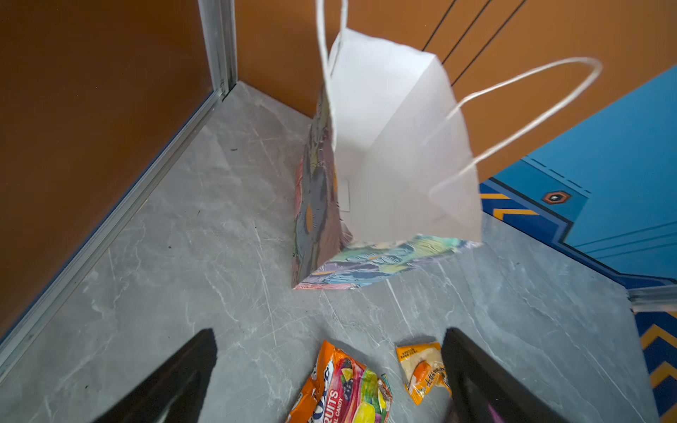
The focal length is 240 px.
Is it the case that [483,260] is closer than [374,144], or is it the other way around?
[374,144]

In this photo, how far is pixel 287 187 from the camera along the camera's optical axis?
1.497 ft

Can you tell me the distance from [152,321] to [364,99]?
40.5 centimetres

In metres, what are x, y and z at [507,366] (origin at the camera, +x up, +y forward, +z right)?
(-0.284, 0.452, 0.336)

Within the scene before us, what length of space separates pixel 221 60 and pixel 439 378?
2.215ft

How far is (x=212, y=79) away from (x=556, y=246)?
3.062 ft

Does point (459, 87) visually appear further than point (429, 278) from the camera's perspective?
No

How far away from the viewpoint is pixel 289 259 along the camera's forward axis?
1.334 ft

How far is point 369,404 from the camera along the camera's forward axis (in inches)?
12.74

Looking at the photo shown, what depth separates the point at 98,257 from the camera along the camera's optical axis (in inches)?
13.01

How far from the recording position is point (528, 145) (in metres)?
0.443

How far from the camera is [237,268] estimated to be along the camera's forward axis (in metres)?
0.377

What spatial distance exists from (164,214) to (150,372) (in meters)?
0.203

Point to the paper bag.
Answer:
[384,147]

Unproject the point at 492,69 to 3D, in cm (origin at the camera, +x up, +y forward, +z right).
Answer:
(19.8, 36.4, 24.7)

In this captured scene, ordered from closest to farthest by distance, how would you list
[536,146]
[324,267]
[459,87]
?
[324,267] → [459,87] → [536,146]

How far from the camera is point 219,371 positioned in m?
0.324

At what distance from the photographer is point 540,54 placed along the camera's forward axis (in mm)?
331
